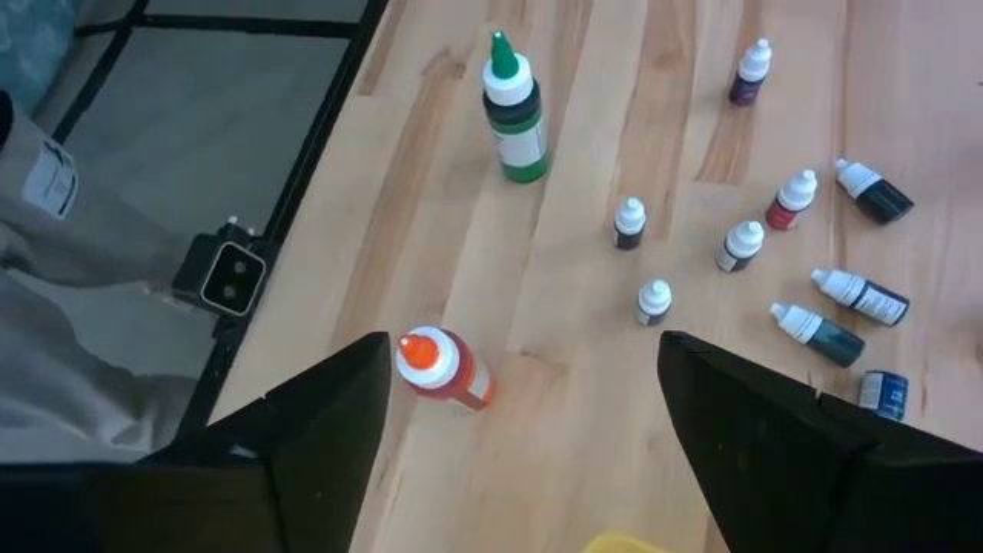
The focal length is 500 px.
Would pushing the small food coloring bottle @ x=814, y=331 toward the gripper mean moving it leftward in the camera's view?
Yes

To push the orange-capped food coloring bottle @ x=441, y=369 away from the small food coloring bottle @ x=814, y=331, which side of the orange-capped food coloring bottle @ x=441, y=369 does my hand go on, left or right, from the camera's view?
Right

